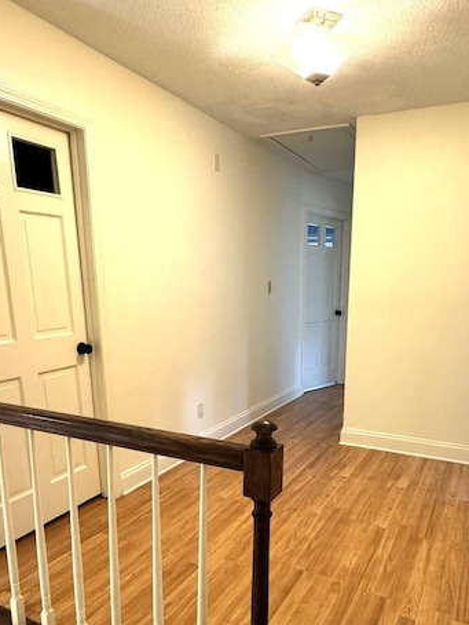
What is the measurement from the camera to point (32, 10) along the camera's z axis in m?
2.41

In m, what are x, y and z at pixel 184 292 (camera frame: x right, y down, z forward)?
(-0.34, -0.10, 3.45)

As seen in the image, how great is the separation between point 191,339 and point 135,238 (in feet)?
2.85

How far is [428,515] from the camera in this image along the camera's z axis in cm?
249

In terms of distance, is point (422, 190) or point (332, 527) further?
point (422, 190)

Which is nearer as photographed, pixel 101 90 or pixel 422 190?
pixel 101 90

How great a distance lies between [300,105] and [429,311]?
1682mm

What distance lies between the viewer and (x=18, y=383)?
7.83 ft

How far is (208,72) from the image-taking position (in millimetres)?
2939

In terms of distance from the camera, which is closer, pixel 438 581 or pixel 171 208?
pixel 438 581

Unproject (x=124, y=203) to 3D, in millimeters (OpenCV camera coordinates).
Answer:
(-627, -598, 2935)

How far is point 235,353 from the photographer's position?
4.11 m

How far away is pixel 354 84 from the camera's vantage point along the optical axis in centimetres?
299

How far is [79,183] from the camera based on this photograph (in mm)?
2719

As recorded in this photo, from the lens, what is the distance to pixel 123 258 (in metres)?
2.91

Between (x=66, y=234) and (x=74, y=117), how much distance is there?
1.88ft

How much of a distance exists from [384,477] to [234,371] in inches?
63.2

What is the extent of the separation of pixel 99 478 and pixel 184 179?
2084 millimetres

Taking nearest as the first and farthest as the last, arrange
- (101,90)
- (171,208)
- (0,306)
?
1. (0,306)
2. (101,90)
3. (171,208)

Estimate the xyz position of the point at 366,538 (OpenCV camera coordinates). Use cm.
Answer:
(71, 122, 227)

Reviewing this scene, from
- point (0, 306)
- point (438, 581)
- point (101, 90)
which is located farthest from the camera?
point (101, 90)

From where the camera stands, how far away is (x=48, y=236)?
257 cm

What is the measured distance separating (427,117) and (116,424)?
3.06 meters
